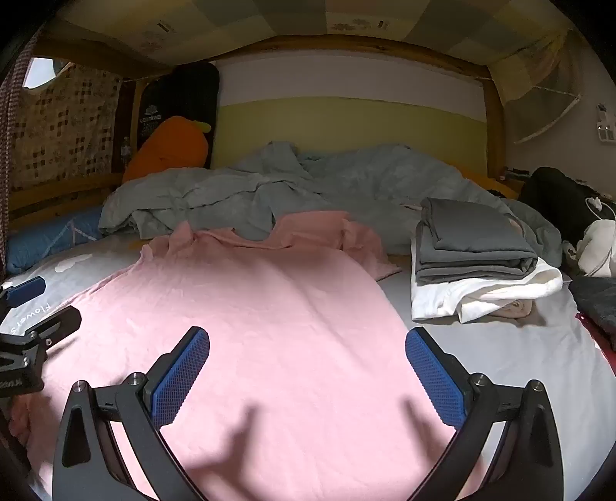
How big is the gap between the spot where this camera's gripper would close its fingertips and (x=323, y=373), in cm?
7.2

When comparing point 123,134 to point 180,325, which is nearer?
point 180,325

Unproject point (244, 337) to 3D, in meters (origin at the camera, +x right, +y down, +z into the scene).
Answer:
(-0.062, 0.075, 0.217)

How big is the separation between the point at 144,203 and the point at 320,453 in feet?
2.57

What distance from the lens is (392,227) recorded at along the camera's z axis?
1.566 ft

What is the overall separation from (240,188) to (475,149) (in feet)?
3.80

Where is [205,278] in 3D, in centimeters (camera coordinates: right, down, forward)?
(-15.9, 2.8, 34.5)

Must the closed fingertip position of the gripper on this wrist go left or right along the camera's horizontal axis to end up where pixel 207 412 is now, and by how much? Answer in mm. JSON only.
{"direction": "left", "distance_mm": 71}

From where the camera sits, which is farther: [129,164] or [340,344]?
[129,164]

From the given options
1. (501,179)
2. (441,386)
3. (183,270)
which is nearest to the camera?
(441,386)

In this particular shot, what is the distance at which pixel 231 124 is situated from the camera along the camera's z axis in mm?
971

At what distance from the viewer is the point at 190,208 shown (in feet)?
2.14

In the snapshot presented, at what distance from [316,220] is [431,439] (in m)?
0.43

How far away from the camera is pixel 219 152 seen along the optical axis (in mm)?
1014

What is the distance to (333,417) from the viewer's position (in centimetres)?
13.3

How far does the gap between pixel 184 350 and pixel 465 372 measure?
0.11 metres

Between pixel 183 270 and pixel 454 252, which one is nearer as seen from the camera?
pixel 454 252

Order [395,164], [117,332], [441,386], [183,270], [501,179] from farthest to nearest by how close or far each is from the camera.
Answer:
[501,179] > [395,164] > [183,270] > [117,332] > [441,386]

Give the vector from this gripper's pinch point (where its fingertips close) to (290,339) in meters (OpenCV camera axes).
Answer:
(-0.017, 0.039, 0.085)

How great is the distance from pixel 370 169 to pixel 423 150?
1.437 feet

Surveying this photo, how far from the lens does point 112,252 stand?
0.44m

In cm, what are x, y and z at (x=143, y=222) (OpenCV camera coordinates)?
(-49.6, -11.4, 58.2)

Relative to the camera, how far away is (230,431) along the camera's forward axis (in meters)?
0.12

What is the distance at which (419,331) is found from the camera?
3.71 inches

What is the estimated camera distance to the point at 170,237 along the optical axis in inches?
19.65

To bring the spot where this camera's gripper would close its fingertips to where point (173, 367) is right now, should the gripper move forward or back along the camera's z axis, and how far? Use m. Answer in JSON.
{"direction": "back", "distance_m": 0.060}

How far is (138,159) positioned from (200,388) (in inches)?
44.27
